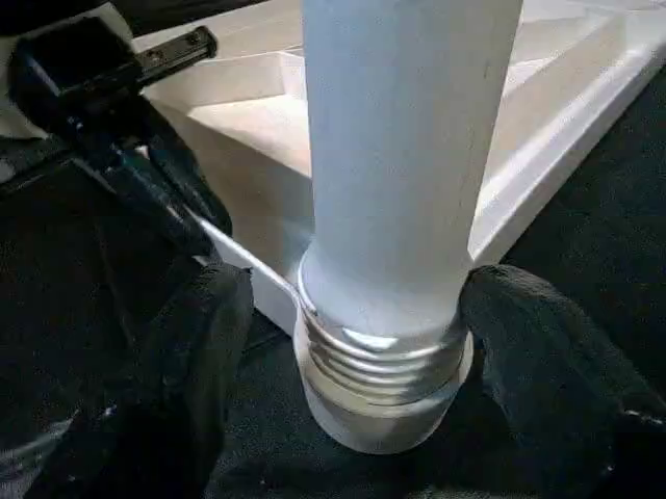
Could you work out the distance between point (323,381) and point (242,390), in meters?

Close to 0.051 meters.

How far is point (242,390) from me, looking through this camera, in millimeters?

Depth: 158 millimeters.

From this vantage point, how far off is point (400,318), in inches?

The depth is 4.0 inches.

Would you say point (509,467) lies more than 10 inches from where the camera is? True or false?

false

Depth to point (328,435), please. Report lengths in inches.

Approximately 5.6 inches.

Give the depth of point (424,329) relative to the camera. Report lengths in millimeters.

That's 102 millimeters.

